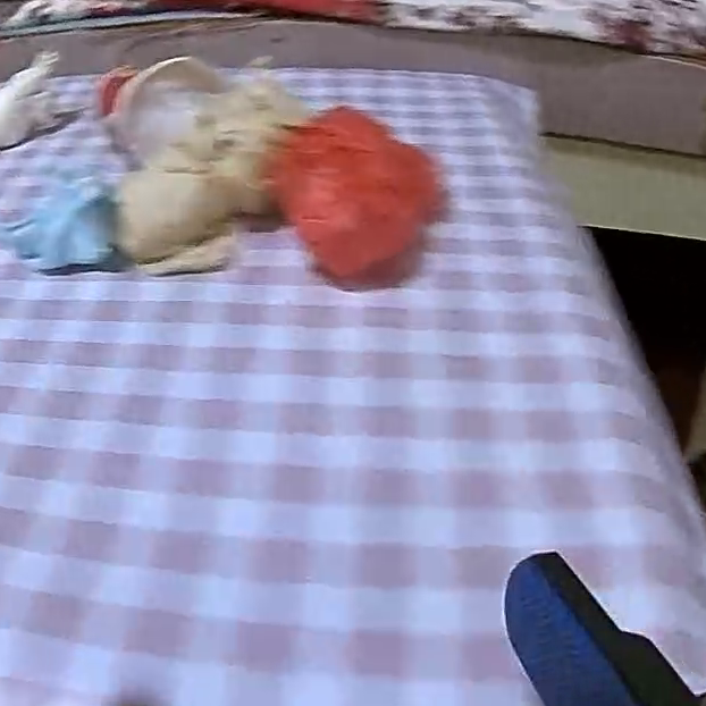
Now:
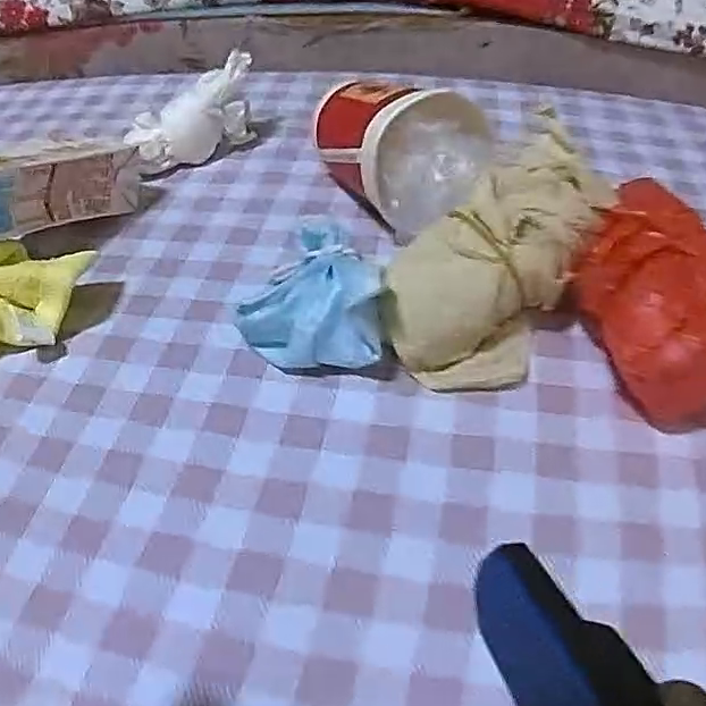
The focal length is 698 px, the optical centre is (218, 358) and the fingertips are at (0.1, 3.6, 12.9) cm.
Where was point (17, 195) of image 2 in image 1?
out of view
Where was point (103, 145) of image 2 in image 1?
out of view
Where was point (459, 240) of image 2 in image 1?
[169, 161]
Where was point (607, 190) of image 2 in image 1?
[304, 115]
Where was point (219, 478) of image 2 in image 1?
out of view
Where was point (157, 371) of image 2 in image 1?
out of view
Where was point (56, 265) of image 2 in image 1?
out of view
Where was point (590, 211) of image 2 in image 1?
[282, 129]
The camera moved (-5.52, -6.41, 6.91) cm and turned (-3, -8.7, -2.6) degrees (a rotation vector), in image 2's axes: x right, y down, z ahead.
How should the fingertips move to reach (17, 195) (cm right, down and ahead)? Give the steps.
Match in image 1: out of view, so can't triangulate
Depth by eye ≈ 30.1 cm
Right of the camera ≈ -9.1 cm
Down from the camera ≈ -7.4 cm
From the fingertips = (right, down, depth) − fingertips = (-9.1, -7.4, 30.1) − (0.1, 3.6, 12.9) = (-9.2, -11.0, 17.2) cm
Between the fingers? no
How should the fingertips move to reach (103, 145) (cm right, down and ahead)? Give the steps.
Match in image 1: out of view, so can't triangulate
Depth by eye ≈ 34.7 cm
Right of the camera ≈ -5.9 cm
Down from the camera ≈ -11.1 cm
From the fingertips = (right, down, depth) − fingertips = (-5.9, -11.1, 34.7) − (0.1, 3.6, 12.9) = (-6.0, -14.7, 21.8) cm
Between the fingers? no
